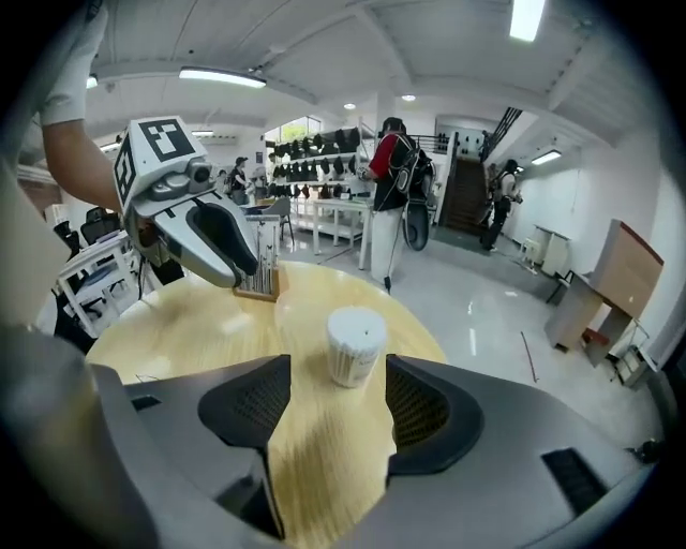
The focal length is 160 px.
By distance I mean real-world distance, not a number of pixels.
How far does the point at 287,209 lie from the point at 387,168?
169.8 centimetres

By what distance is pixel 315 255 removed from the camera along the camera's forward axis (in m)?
2.221

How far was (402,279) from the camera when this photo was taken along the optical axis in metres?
1.870

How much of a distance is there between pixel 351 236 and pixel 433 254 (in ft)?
4.753

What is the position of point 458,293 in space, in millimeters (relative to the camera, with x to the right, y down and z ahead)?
(1339, 196, 1654)

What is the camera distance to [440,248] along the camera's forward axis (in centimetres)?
241.9

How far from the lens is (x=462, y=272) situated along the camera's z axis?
210.4 cm

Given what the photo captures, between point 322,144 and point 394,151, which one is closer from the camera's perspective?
point 394,151

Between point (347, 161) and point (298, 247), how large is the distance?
149.3 cm

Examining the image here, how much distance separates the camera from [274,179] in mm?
2881

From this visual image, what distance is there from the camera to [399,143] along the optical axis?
1041mm

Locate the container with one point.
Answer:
[356,346]

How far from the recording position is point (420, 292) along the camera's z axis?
65.04 inches

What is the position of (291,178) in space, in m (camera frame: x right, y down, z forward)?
(-0.986, -1.845, 2.698)

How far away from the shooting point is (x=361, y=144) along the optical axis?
186.5 cm

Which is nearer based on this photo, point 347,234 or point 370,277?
point 370,277

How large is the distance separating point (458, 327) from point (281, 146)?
149.41 inches

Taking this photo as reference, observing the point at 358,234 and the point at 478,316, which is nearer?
the point at 478,316
